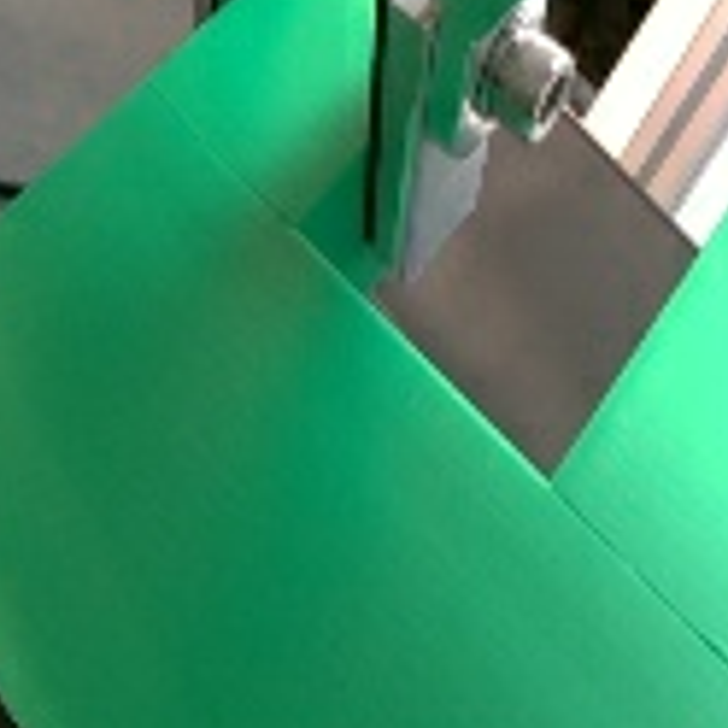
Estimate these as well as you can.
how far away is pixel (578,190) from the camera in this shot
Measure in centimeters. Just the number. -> 58.7
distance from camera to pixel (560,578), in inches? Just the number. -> 4.1
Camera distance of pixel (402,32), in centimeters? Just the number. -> 10.9
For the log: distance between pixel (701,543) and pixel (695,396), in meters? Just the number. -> 0.014
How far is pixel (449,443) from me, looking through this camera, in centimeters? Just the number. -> 11.0
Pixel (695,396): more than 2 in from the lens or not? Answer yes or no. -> yes
